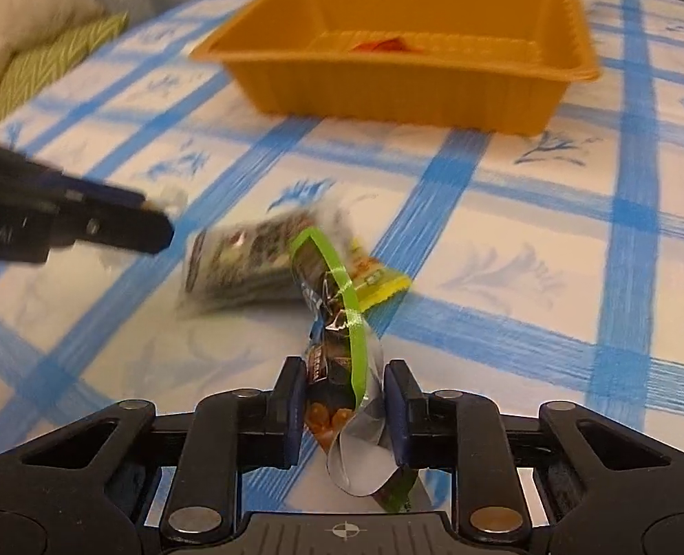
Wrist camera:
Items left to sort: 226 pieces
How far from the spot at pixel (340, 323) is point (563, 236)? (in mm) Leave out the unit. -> 159
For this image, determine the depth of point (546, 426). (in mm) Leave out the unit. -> 83
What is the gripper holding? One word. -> Wrapper
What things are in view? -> There is an orange-yellow tray with something red in it, some crumpled wrappers, a black gripper, another dark device at the left, a blue and white patterned cloth and a green patterned cushion.
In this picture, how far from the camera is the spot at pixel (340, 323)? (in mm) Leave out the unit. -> 149
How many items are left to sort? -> There are 226 pieces left to sort.
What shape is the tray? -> The tray is rectangular with sloping sides.
